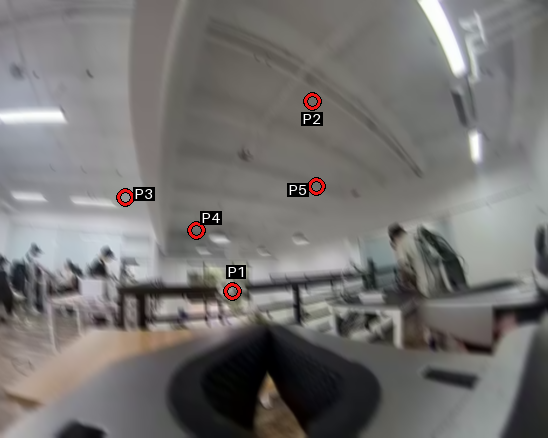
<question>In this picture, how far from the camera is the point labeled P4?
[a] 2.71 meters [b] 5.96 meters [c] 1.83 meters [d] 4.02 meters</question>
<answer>b</answer>
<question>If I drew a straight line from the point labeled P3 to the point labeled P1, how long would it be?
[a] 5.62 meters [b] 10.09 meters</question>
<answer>a</answer>
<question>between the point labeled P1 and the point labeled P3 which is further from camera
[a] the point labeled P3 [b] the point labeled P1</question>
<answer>a</answer>
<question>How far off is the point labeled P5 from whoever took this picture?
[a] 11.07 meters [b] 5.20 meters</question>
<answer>b</answer>
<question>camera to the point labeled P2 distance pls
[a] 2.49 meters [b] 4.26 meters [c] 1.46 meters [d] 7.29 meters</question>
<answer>a</answer>
